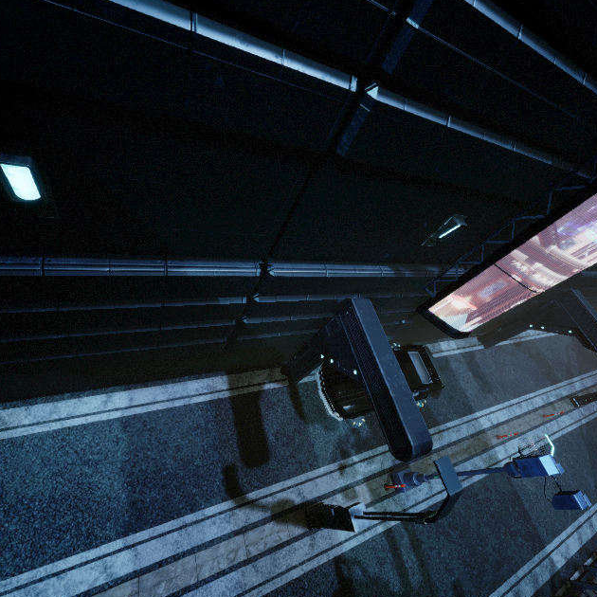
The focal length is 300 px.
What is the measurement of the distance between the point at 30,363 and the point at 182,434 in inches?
172

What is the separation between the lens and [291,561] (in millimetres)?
8225

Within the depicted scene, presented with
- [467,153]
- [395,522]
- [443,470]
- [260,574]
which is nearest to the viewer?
[467,153]

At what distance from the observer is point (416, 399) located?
1130 centimetres

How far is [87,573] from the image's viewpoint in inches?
261

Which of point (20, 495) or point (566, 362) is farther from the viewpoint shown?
point (566, 362)

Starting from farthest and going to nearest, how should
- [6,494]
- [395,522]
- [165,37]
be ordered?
1. [395,522]
2. [6,494]
3. [165,37]

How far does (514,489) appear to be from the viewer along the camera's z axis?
12502mm

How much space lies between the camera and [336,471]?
32.8 feet

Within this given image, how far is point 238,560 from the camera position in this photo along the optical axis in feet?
25.5

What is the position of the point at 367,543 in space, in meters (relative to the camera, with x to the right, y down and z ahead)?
(2.09, 7.46, 9.22)

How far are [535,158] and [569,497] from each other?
678 cm

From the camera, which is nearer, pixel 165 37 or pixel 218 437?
pixel 165 37

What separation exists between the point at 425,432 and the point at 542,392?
50.2 feet

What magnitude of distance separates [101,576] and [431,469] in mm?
10512

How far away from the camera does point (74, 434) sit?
7.80m

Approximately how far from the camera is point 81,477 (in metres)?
7.43

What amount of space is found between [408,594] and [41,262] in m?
12.4

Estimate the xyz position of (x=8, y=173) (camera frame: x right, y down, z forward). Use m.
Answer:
(-2.75, -1.18, 2.85)

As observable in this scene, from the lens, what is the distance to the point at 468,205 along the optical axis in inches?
227

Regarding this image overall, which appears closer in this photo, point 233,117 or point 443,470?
point 233,117

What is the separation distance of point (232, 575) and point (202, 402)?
4.38 meters

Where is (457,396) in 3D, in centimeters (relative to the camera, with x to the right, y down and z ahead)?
(730, 452, 1399)
